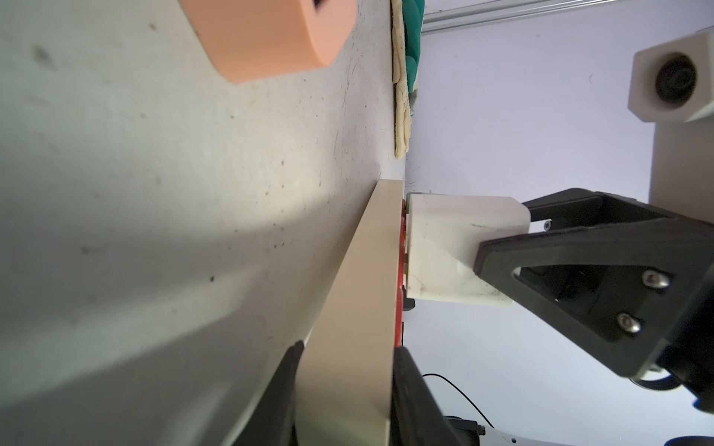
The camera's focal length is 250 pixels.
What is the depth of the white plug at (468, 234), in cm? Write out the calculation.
Actual span: about 6.2 cm
Edges: (465, 302), (470, 196)
Span in pixels = sqrt((470 - 465)^2 + (302 - 196)^2) = 106 px
Distance from the camera = focal length * actual span / span in pixels = 250 * 6.2 / 106 = 14.6 cm
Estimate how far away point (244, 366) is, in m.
0.08
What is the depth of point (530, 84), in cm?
60.2
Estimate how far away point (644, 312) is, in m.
0.11
